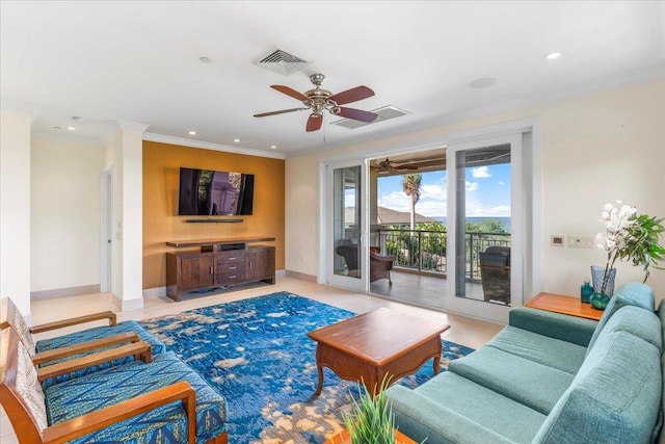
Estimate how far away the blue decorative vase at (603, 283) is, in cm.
290.0
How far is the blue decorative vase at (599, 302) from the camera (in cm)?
282.6
